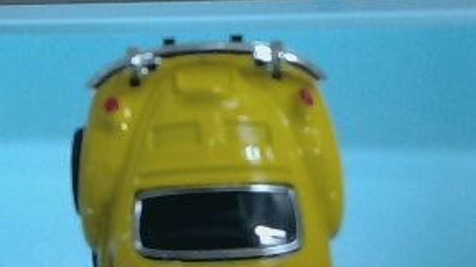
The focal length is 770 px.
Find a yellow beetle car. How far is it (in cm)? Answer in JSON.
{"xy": [208, 167], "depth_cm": 11.8}
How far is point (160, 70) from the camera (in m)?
0.13
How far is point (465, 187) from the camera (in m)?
0.30
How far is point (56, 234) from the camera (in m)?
0.34
